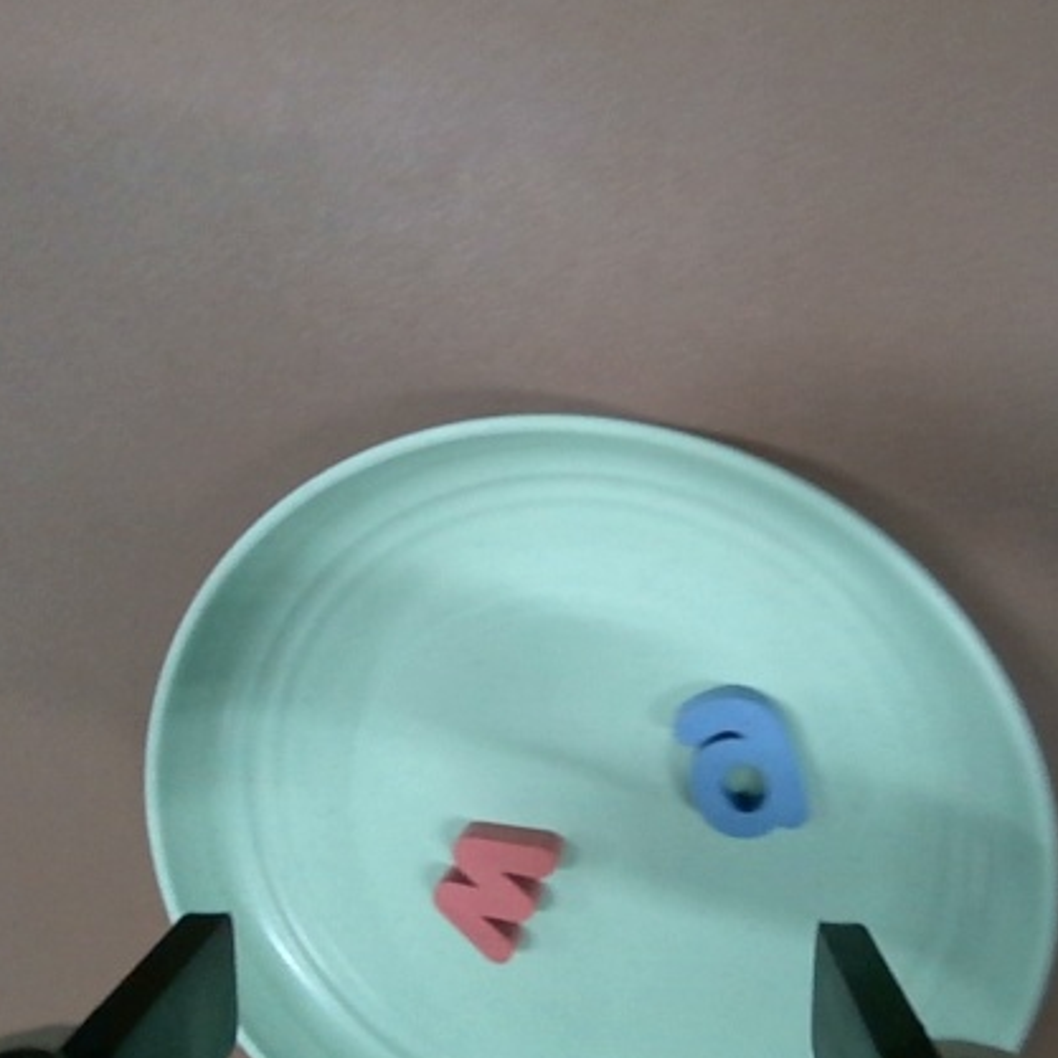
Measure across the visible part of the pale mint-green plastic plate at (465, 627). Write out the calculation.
Physical span ≈ 19.6 cm
Edge pixels: (150, 806), (1051, 806)
Span in the image = 1051 − 150 = 901 px
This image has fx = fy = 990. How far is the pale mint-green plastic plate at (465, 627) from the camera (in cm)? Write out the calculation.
Distance from the camera = focal length × physical span ÷ span in the image = 990 × 19.6 ÷ 901 = 21.5 cm
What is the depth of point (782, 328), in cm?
19.9
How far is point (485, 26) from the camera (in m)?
0.196
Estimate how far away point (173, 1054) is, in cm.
12.9
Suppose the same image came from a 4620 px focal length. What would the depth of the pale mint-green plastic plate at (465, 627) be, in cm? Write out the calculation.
Distance from the camera = focal length × physical span ÷ span in the image = 4620 × 19.6 ÷ 901 = 100.5 cm
